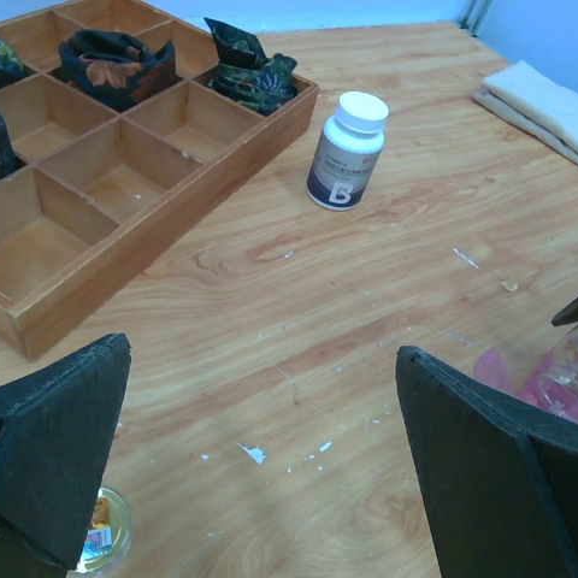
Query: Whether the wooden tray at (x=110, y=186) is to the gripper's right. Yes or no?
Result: no
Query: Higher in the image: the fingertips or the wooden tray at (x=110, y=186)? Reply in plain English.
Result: The wooden tray at (x=110, y=186) is higher in the image.
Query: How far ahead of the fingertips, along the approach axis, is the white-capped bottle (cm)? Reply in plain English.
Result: About 23.8 cm, forward only.
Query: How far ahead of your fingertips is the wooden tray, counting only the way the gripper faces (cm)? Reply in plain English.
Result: Around 22.2 cm forward.
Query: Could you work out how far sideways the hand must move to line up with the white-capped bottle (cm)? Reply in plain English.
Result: My estimate is 6.2 cm to the right.
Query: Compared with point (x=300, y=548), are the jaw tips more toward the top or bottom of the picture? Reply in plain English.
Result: The jaw tips are closer to the top edge than point (x=300, y=548).
